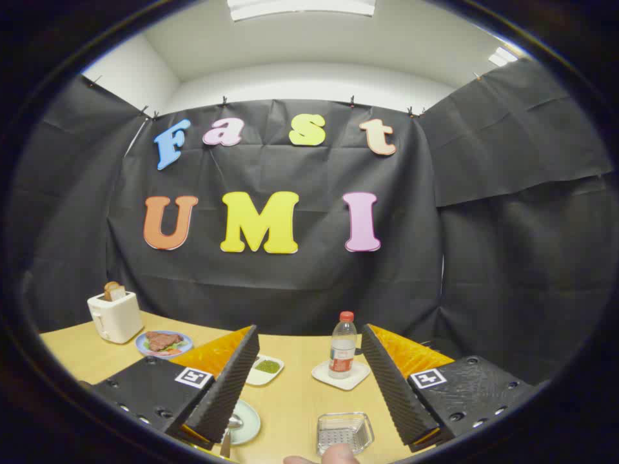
Question: Relative to the white square dish at <342, 374>, how far back does pixel <384, 175> sit?
Answer: 23.8 inches

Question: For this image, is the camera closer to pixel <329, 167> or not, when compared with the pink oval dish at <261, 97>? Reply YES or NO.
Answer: no pink oval dish visible

